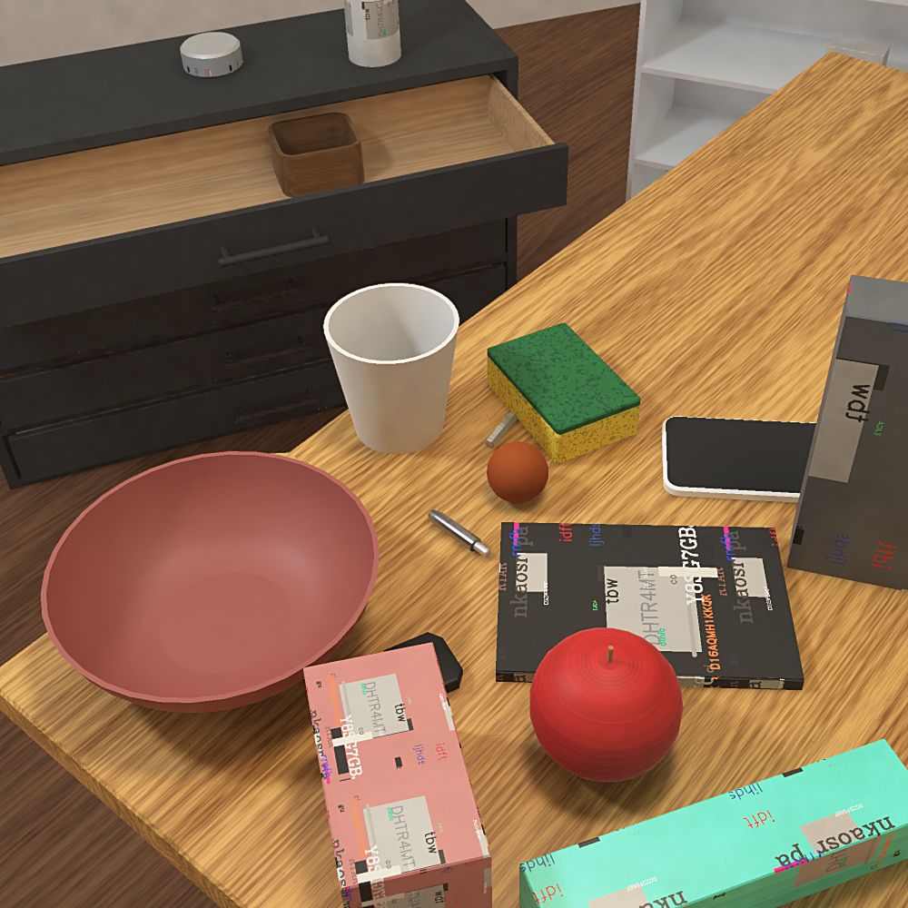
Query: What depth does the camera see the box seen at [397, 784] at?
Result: 21.4 inches.
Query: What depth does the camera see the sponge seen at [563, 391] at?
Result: 31.9 inches.
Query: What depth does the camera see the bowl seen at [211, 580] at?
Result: 28.8 inches.
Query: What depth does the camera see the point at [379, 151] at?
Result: 68.9 inches.
